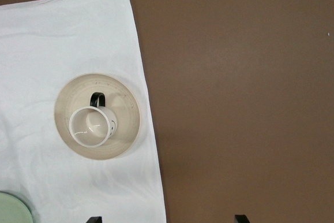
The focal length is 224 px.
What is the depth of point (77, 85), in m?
0.577
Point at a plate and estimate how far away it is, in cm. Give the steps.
Location: (127, 109)
Edge pixels: (54, 116), (140, 116)
Size in the image = 140 - 54 = 86 px
Physical size ≈ 22.6 cm
Depth = focal length * physical size / size in the image = 224 * 22.6 / 86 = 58.9 cm
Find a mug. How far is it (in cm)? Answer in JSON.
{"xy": [90, 126], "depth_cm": 59.8}
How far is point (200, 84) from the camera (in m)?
0.580
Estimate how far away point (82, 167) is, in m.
0.623
